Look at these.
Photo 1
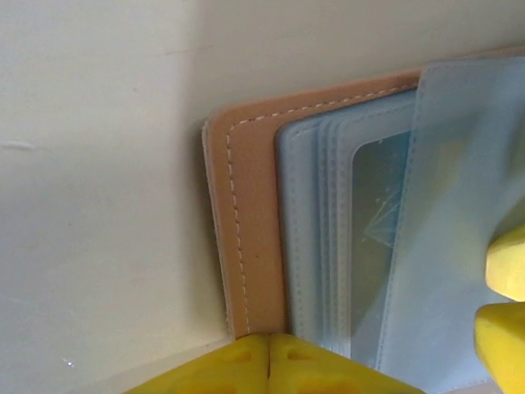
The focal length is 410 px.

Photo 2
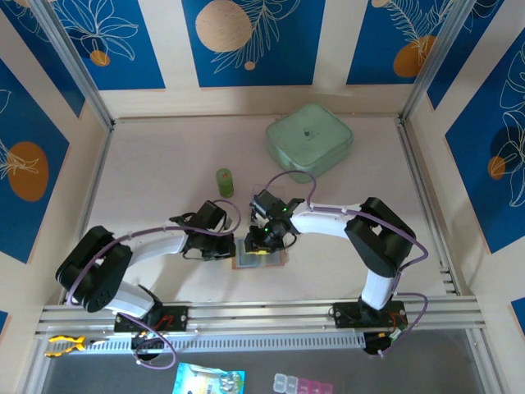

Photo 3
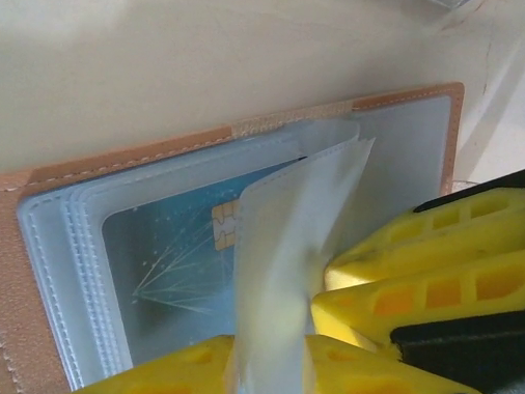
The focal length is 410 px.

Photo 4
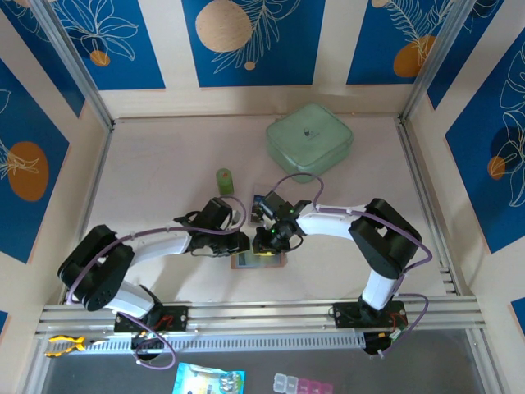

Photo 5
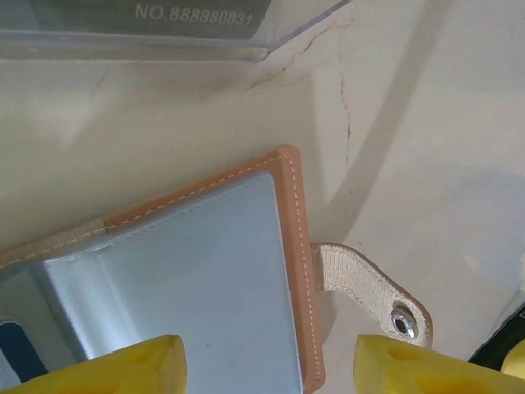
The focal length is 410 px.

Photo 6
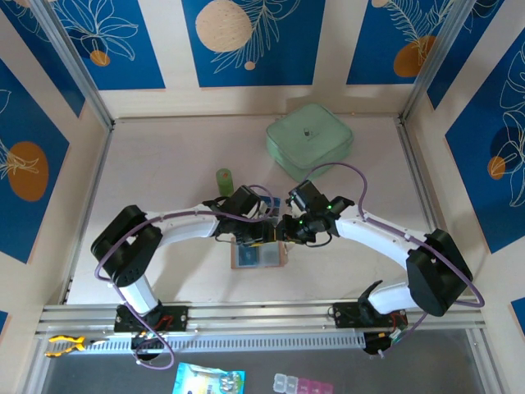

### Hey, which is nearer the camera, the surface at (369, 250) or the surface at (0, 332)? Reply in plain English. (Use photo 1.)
Going with the surface at (0, 332).

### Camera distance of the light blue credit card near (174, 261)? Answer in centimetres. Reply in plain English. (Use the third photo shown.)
Roughly 9.1 centimetres.

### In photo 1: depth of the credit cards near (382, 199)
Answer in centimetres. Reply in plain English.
Close to 8.3 centimetres.

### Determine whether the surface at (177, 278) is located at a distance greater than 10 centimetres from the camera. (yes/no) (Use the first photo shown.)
No

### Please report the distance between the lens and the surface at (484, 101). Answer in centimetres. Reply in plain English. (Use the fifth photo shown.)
Looks like 19.2 centimetres.

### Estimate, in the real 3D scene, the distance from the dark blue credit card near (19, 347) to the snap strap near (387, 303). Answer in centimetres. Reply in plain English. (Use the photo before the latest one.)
9.7 centimetres or so.

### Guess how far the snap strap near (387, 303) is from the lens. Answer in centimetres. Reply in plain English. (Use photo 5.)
That's 12.4 centimetres.

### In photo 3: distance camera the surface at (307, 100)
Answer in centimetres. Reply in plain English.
11.0 centimetres.

